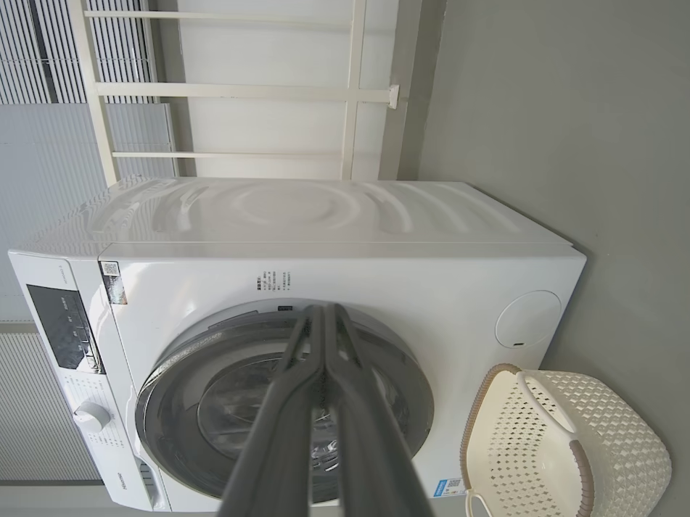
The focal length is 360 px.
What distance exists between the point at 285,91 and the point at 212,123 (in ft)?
0.839

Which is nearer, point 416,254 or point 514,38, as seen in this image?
point 416,254

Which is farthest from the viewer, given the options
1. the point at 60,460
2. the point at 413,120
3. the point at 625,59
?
the point at 60,460

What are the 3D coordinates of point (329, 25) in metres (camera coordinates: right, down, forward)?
(-0.045, -0.687, 1.031)

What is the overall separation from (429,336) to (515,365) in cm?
17.5

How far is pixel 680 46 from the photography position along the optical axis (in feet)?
1.343

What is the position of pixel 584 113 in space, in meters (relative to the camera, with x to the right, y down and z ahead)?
(0.358, -0.218, 0.553)

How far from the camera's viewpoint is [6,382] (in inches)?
52.59

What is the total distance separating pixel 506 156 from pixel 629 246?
1.024ft

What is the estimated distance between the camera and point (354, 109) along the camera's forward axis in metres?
1.111

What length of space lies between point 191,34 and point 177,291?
90.1 centimetres

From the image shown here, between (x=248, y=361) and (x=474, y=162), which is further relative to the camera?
(x=474, y=162)

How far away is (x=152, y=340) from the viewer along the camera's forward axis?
472mm

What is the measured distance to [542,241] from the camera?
0.547 metres

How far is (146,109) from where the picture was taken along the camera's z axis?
1008mm

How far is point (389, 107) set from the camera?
3.800 ft

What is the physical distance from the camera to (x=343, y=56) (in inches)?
42.30
